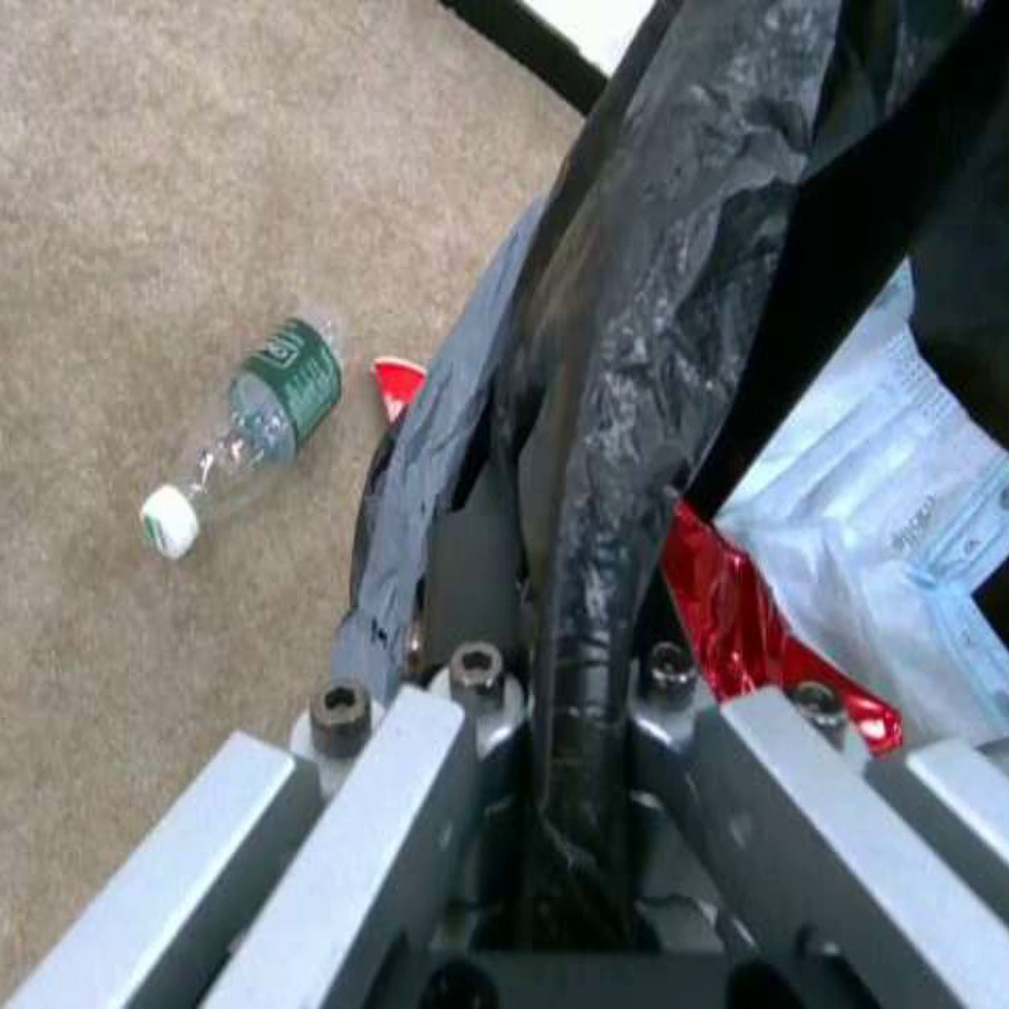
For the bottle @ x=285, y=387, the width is 6cm.
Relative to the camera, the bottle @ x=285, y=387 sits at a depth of 46cm.
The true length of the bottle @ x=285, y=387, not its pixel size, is 21cm.
